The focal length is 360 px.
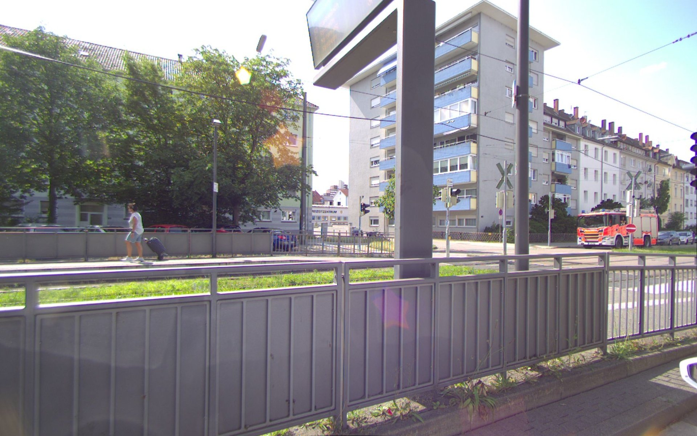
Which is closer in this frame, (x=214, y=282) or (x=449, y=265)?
(x=214, y=282)

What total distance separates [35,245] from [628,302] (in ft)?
47.4

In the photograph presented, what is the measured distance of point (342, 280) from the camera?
29.5 ft

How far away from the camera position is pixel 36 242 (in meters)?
10.3

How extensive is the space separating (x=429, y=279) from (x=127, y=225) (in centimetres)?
949

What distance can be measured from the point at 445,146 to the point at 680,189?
7405cm

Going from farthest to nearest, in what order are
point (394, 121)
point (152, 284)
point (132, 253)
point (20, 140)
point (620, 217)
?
1. point (620, 217)
2. point (20, 140)
3. point (132, 253)
4. point (152, 284)
5. point (394, 121)

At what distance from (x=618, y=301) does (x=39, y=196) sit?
39172 mm

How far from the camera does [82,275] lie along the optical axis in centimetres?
881

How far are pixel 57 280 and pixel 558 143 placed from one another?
52474 mm

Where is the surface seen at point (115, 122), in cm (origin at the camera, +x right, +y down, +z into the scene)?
(-1295, -515, 1962)

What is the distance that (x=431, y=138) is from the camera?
269 centimetres

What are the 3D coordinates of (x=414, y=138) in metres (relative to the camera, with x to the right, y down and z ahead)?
(0.46, -0.57, 2.59)

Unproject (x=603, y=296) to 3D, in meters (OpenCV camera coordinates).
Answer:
(4.66, 1.34, 6.59)

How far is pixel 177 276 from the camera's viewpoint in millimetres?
9585

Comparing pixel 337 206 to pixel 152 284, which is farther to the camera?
pixel 337 206

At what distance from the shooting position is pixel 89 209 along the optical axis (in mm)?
31919

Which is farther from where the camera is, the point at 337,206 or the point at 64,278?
the point at 337,206

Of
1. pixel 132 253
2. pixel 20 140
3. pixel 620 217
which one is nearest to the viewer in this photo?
pixel 132 253

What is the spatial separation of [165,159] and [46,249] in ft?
34.6

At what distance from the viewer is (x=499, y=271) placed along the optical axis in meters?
10.5

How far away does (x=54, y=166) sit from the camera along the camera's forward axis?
18744mm

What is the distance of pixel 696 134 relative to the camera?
855 cm
